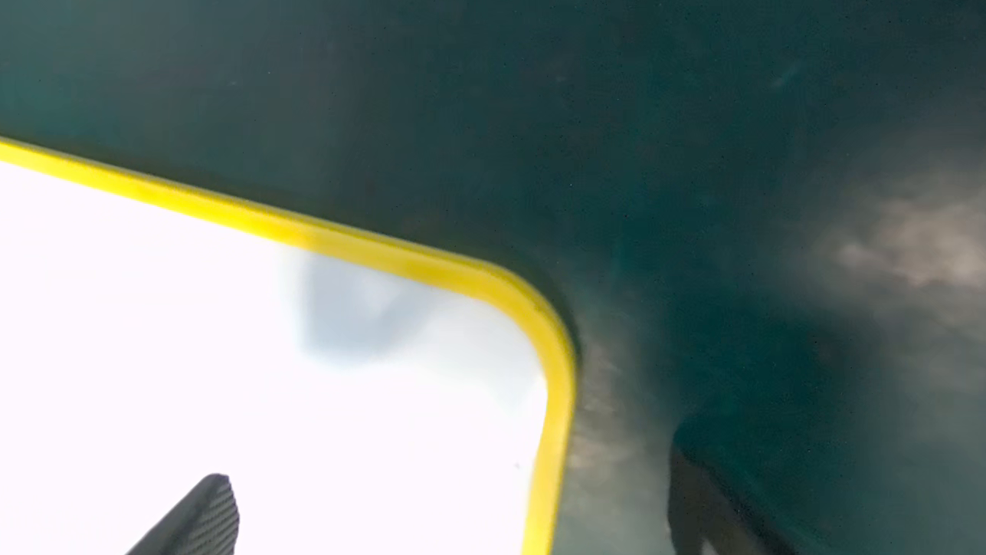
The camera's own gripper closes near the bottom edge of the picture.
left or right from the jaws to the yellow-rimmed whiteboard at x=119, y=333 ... Left.
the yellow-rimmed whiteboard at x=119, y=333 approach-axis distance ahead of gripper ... 5.9 cm.
